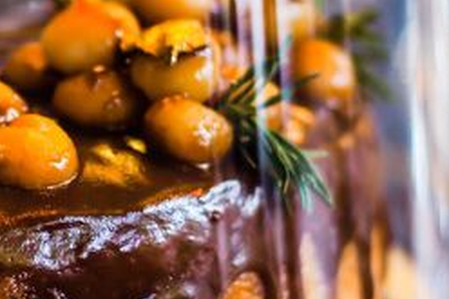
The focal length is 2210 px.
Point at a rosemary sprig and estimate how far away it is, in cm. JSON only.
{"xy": [270, 140], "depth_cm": 55.7}
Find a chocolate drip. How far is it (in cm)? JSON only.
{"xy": [292, 260], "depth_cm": 56.3}
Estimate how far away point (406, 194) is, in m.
0.616
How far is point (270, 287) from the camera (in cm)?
55.8
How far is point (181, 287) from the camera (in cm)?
53.8
